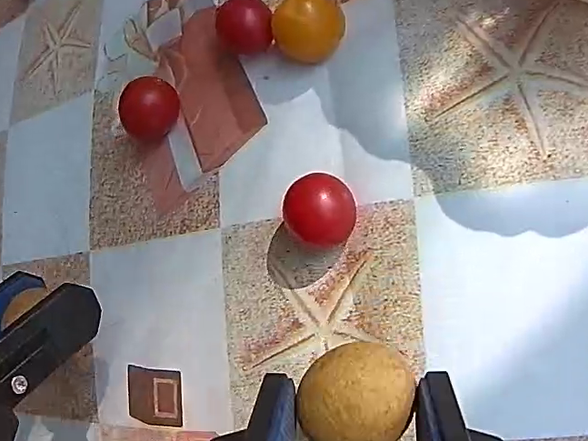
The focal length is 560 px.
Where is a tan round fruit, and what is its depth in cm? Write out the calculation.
Pixel: (353, 399)
Edge pixels: (297, 392), (410, 407)
Size in the image = sqrt((410 - 297)^2 + (407 - 392)^2) = 114 px
Physical size: about 2.5 cm
Depth = focal length * physical size / size in the image = 560 * 2.5 / 114 = 12.3 cm
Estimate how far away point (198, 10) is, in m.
0.186
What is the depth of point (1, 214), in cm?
22.3
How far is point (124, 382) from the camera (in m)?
0.185
